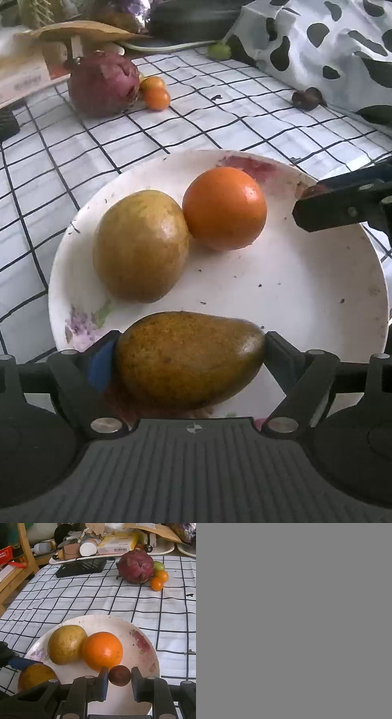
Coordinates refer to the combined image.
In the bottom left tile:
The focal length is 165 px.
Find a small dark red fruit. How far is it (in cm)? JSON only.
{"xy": [119, 676], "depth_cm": 12.7}
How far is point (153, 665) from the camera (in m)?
0.193
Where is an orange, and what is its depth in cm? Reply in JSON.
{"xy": [102, 650], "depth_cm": 19.2}
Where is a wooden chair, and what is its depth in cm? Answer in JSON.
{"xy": [20, 574], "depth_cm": 75.5}
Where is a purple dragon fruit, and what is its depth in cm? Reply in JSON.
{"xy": [136, 566], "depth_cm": 30.5}
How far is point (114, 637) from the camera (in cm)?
20.6
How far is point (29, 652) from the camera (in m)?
0.235
